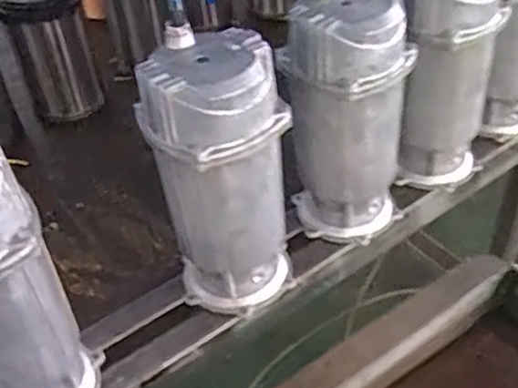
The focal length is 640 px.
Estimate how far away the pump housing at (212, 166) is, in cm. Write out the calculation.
Edges: (169, 22), (254, 308)
True size ≈ 31.4 cm
Size in the image = √((254 - 169)² + (308 - 22)²) = 298 px
Distance from the camera = focal length · true size / size in the image = 640 · 31.4 / 298 = 67.4 cm
